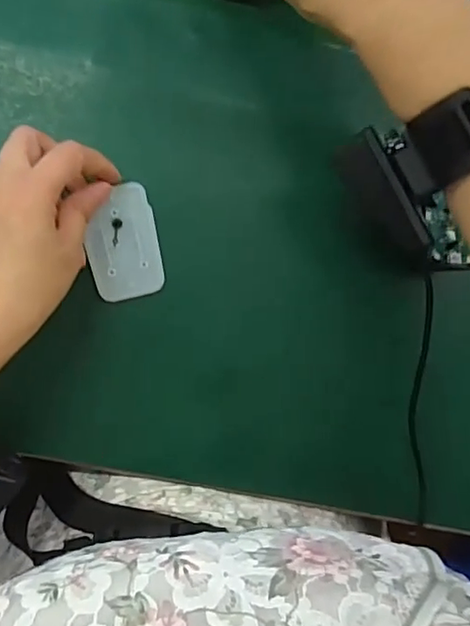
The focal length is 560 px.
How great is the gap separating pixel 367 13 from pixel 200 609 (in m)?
0.270

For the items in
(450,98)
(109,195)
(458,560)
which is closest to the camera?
(450,98)

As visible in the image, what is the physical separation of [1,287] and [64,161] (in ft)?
0.247

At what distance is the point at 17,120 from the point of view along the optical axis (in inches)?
13.15

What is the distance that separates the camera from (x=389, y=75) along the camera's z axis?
270mm

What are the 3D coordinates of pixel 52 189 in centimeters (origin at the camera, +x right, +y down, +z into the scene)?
(-9.5, -6.5, 28.3)

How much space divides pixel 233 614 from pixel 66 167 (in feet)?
0.738

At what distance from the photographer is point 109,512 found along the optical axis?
13.89 inches

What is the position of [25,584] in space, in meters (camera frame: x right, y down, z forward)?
(-0.085, 0.109, 0.222)

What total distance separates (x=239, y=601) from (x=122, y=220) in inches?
8.70

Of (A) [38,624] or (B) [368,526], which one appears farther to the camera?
(B) [368,526]

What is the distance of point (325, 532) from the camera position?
26.8 cm

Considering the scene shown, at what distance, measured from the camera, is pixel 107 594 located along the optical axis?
223 mm

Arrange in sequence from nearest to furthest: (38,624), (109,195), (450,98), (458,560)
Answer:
(38,624)
(450,98)
(109,195)
(458,560)

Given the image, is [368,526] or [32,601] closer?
[32,601]

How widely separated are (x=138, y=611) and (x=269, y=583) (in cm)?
5.4

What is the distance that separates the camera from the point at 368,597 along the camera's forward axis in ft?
0.733

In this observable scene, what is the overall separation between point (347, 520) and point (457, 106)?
0.281 meters

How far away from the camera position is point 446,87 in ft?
0.843

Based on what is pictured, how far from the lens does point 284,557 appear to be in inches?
9.58

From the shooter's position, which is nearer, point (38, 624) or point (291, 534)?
point (38, 624)

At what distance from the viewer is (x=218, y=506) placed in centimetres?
36.1

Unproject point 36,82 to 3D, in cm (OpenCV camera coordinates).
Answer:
(-12.3, -14.2, 33.3)
